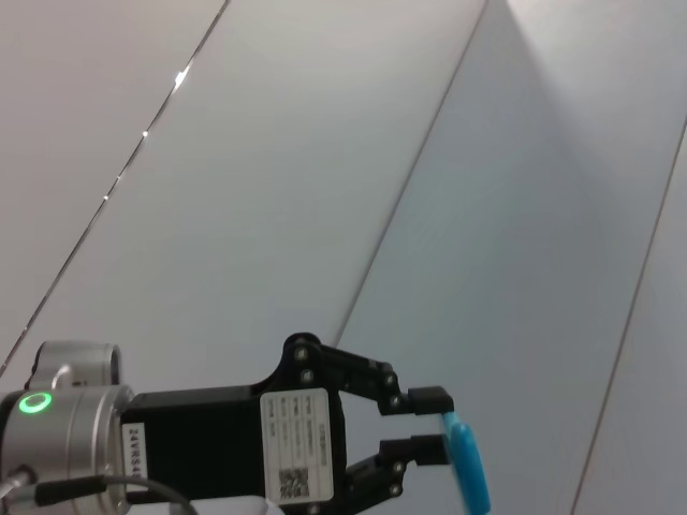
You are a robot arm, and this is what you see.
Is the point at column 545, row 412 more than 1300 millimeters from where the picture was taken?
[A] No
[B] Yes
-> [A]
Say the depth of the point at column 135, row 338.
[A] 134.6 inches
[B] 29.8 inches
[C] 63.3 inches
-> [B]
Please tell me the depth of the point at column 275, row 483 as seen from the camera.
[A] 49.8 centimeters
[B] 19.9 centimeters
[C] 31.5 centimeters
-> [C]
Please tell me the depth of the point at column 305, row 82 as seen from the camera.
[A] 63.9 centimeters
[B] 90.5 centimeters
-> [B]
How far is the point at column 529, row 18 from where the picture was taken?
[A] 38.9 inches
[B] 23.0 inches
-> [A]
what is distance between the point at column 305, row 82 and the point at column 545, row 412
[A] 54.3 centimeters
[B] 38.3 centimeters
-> [A]
